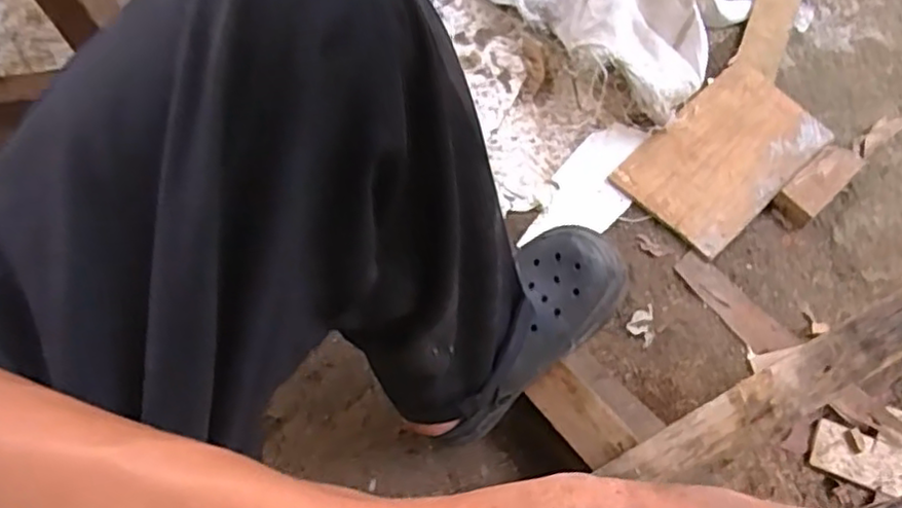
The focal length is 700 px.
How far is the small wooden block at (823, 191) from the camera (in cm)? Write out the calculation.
Edge pixels: (785, 219), (855, 149)
True span ~ 12.7 cm
Span in pixels = sqrt((855 - 785)**2 + (219 - 149)**2) = 99 px
Distance = focal length * true span / span in pixels = 700 * 12.7 / 99 = 89.8 cm
